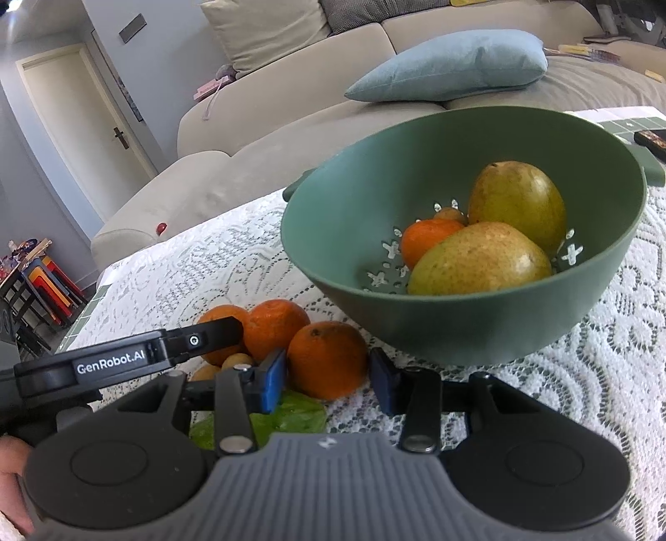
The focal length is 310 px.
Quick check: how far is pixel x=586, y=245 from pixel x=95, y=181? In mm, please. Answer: 2847 mm
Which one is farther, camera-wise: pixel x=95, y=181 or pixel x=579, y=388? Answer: Pixel x=95, y=181
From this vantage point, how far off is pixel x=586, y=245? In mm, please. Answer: 144 mm
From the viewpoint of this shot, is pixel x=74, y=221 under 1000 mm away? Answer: No
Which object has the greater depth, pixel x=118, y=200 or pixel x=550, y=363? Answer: Pixel x=118, y=200
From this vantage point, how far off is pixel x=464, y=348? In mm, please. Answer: 107 mm
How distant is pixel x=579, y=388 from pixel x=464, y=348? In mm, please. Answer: 74 mm
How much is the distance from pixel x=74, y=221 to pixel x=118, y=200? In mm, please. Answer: 539 mm
